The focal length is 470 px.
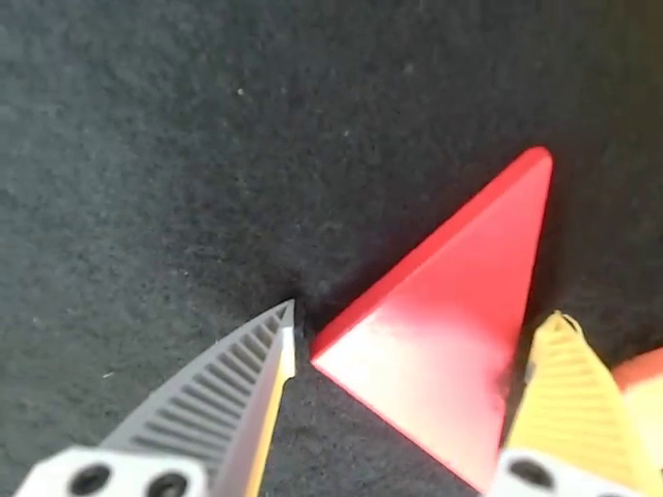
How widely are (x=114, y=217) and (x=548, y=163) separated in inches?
3.71

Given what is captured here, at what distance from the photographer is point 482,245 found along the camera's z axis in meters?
0.101

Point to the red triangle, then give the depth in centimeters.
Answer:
[447, 342], 11.1 centimeters

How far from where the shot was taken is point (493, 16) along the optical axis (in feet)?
0.291

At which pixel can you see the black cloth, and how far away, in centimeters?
[156,124], 9.8 centimeters

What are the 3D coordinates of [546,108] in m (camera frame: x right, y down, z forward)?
(0.046, -0.027, 0.096)

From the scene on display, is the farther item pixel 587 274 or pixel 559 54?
pixel 587 274

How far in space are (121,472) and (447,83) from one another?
89 millimetres

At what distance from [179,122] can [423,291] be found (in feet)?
0.208

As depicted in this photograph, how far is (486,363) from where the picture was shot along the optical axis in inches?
4.51

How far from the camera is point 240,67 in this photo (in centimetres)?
9.3

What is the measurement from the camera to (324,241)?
109 mm

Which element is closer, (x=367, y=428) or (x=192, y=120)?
(x=192, y=120)

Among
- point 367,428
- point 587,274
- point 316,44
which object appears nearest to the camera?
point 316,44

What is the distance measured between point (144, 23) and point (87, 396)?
9.7cm

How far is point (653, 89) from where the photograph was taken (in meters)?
0.094

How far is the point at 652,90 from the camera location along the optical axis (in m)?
0.094

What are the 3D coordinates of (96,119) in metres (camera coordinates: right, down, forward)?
(-0.046, -0.025, 0.097)

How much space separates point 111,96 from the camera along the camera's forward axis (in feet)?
0.313
